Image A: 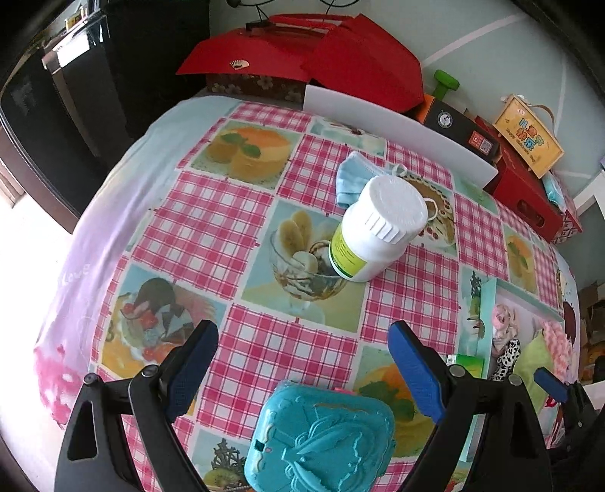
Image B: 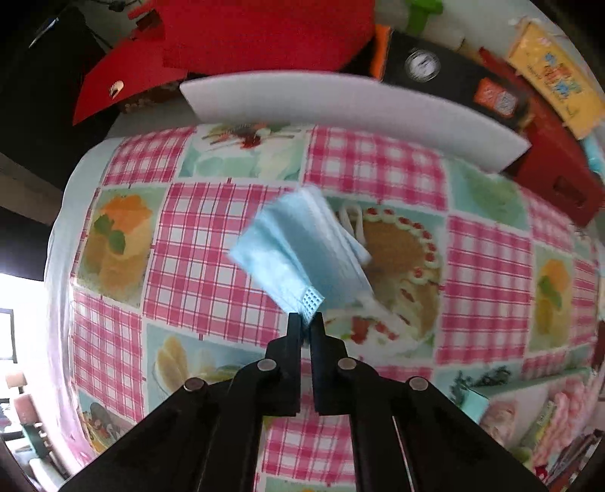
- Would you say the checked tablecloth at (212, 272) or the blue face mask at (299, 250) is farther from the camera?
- The checked tablecloth
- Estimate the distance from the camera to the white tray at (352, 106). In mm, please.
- 187 mm
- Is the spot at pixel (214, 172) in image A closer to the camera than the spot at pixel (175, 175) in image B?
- No
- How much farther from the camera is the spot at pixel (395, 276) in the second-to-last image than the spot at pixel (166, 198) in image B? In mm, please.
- 56 mm
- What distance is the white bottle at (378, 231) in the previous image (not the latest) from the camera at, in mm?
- 148 mm
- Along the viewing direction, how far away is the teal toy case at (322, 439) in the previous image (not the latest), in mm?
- 96 mm
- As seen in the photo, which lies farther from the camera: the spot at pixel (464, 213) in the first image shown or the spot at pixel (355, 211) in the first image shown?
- The spot at pixel (464, 213) in the first image shown
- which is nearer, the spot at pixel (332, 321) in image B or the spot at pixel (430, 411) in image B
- The spot at pixel (430, 411) in image B
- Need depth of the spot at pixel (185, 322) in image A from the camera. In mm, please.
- 189 mm
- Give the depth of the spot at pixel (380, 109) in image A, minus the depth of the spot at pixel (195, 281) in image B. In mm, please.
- 151 mm
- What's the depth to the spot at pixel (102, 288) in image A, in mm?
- 180 mm
